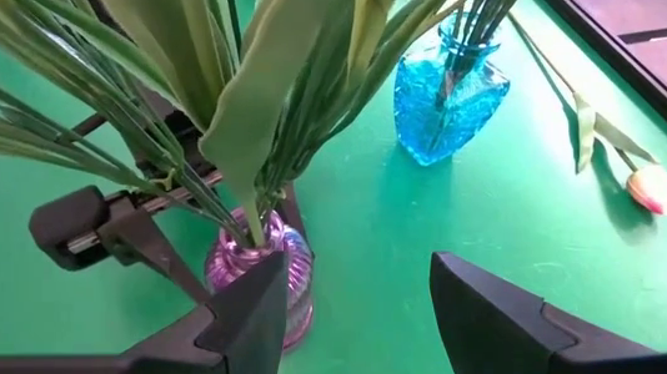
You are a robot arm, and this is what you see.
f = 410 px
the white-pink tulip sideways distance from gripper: 26.8 centimeters to the right
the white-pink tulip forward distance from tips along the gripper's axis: 23.9 centimeters
